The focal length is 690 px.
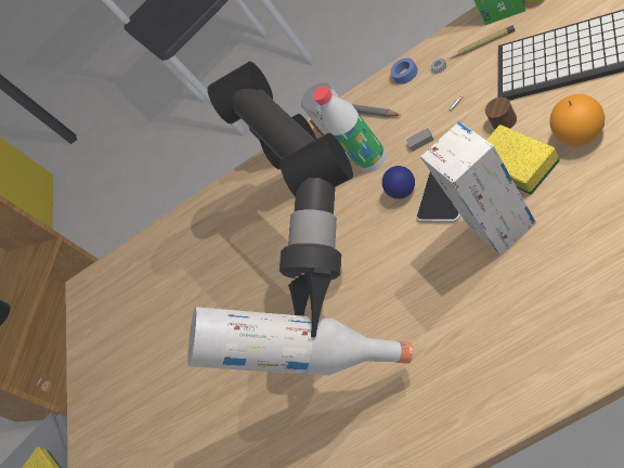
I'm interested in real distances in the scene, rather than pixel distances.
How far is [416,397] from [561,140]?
1.449 feet

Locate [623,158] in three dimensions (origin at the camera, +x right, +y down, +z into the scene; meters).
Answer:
(0.460, -0.111, 1.003)

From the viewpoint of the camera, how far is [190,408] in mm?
1199

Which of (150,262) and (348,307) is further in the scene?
(150,262)

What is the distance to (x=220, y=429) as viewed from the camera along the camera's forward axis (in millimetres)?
1142

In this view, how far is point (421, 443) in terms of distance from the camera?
0.947 m

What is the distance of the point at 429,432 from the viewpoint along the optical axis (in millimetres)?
949

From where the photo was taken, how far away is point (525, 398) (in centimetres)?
90.2

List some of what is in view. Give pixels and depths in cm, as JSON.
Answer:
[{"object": "cylinder", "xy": [501, 113], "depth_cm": 112.1}, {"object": "block", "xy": [419, 140], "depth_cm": 122.0}, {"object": "marker", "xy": [484, 41], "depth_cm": 126.8}, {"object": "ball", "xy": [398, 182], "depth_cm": 114.7}]

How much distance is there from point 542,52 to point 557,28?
0.057 m

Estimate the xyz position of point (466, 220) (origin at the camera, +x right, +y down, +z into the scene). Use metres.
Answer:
(0.235, -0.020, 1.045)

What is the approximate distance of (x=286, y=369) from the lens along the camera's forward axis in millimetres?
910

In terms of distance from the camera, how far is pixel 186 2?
243.6 cm

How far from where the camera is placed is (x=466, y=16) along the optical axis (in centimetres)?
134.4

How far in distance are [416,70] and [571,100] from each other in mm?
384

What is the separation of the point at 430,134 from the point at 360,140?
0.417 feet
